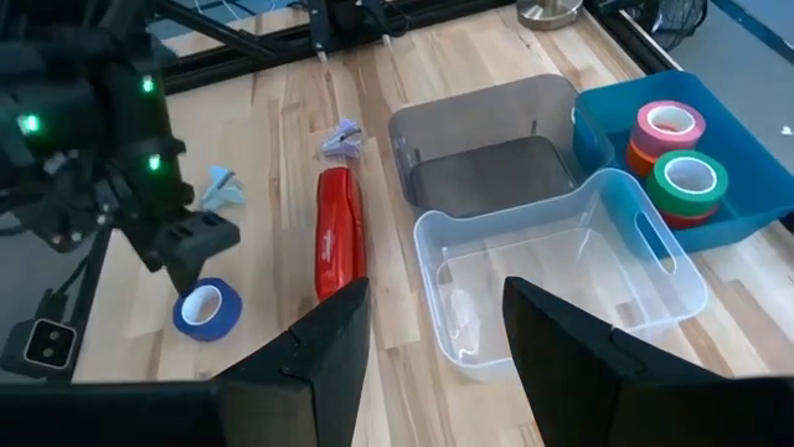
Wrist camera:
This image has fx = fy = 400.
Q1. Is the gripper located right or left of the pink tape roll at pixel (668, 129) in the camera view?
A1. left

Q2. Are the parallel jaws to the left of the blue tray at pixel (759, 196)?
A2. yep

Q3. Where is the green tape roll at pixel (687, 179) relative to the blue roll at pixel (207, 309) in the image, left or right?
A3. right

Q4. Suppose the gripper extends 0.3 m forward. Do the fingertips end up short of the point level with the blue tray at pixel (759, 196)?
A4. nope

Q5. In the camera frame, which vertical direction should the end effector take to move away from the blue roll at pixel (207, 309): up or down?
A5. up

